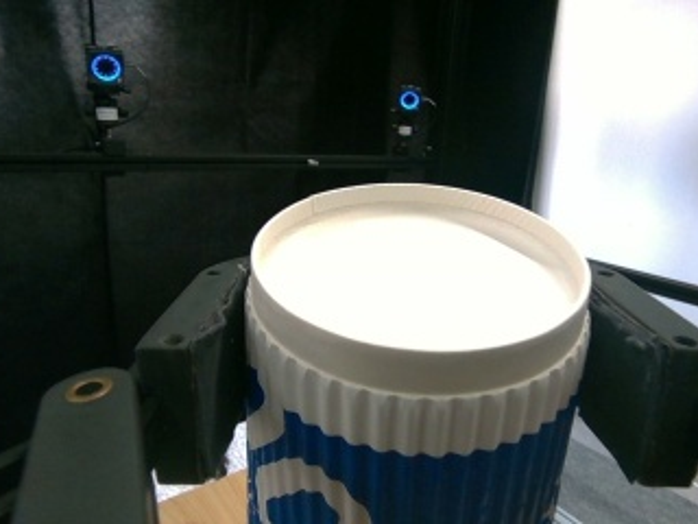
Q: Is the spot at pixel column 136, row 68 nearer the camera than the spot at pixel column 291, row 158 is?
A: Yes.
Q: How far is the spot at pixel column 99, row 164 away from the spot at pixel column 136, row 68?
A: Somewhere around 10 inches.
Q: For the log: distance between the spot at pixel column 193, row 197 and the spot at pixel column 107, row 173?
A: Around 9 inches.
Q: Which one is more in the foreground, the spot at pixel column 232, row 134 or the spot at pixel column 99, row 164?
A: That's the spot at pixel column 99, row 164.
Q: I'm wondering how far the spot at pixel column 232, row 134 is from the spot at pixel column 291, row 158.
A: approx 7 inches
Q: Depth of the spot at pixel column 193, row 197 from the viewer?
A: 50 inches or so.
